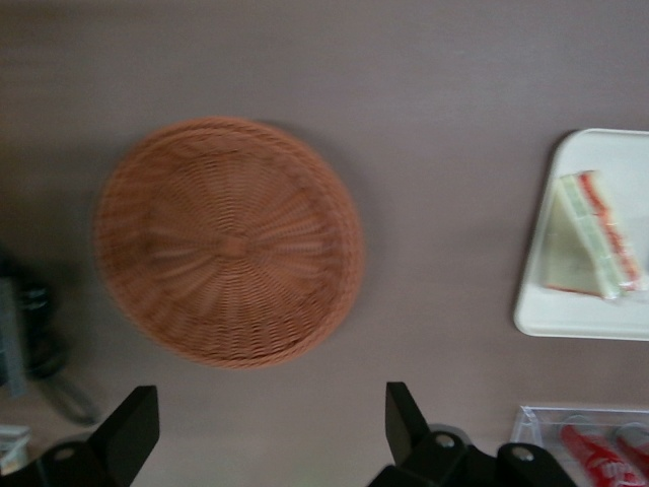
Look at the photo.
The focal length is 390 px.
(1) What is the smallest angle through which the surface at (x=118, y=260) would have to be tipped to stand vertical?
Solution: 38 degrees
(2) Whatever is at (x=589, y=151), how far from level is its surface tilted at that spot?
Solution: 0 degrees
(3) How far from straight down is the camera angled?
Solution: 20 degrees
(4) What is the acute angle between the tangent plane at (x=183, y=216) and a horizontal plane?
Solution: 1 degree
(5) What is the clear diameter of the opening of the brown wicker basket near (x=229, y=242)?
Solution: 27.4 cm
